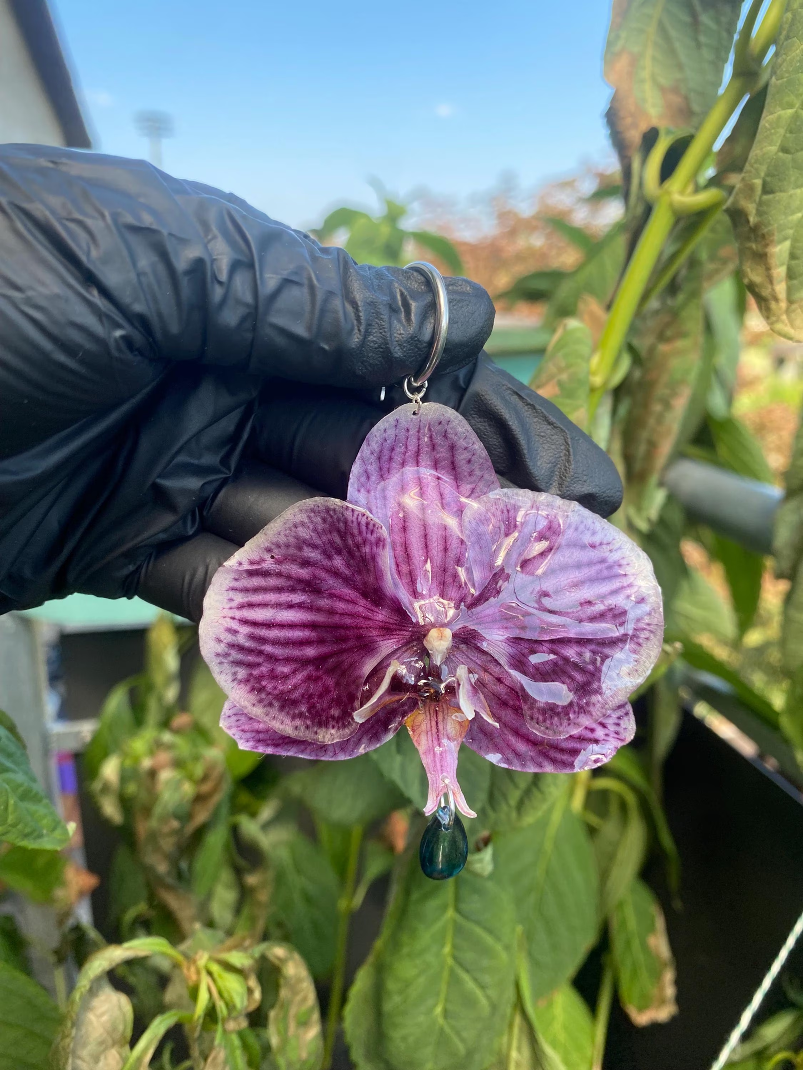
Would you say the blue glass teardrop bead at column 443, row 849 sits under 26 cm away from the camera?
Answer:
Yes
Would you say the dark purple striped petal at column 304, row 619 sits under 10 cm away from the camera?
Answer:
No
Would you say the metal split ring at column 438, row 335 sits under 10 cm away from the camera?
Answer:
No
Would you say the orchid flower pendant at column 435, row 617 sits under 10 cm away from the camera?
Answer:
No
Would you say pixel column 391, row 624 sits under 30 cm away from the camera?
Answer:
Yes
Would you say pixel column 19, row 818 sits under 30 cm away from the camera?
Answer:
Yes
